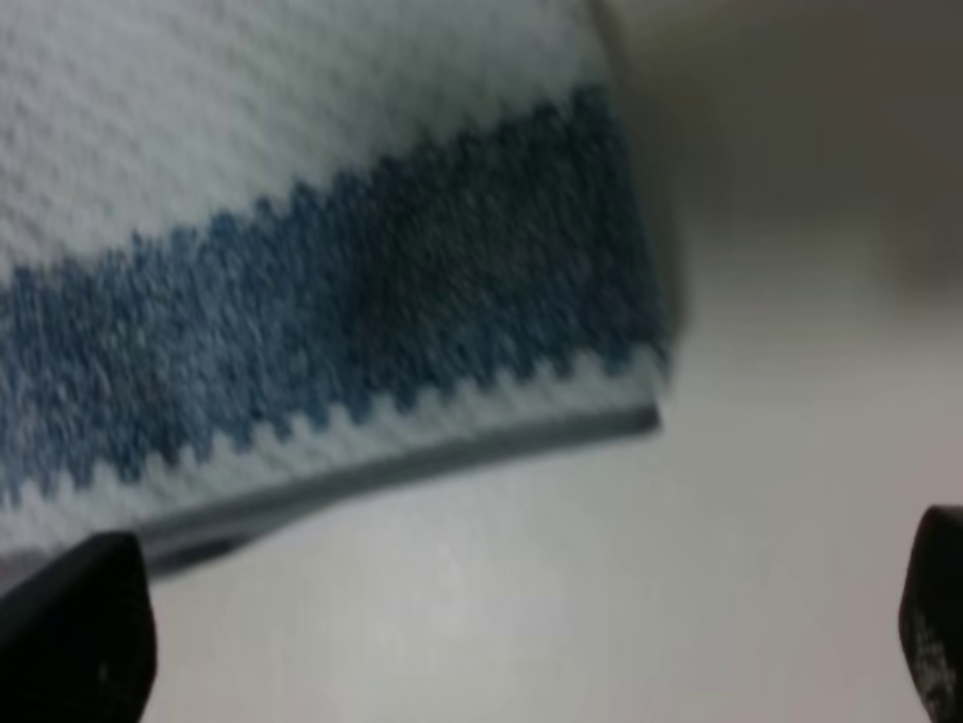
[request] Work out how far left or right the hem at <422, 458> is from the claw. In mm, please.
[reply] 17 mm to the left.
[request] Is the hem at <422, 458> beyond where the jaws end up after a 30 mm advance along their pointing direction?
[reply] Yes.
